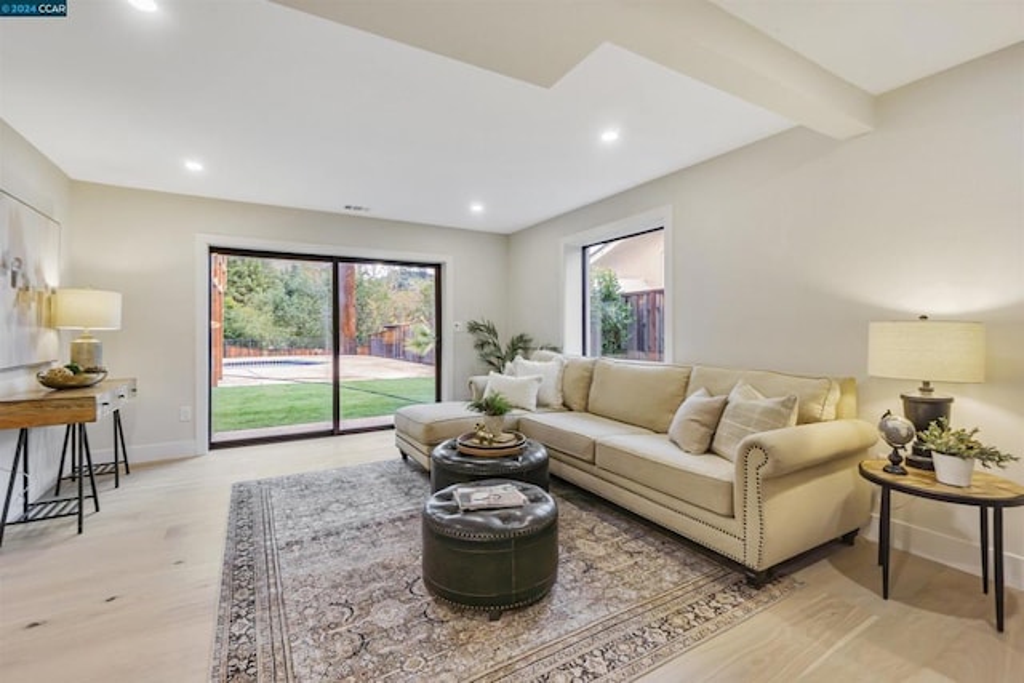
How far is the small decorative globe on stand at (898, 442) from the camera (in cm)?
206.4
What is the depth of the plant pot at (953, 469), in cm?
186.8
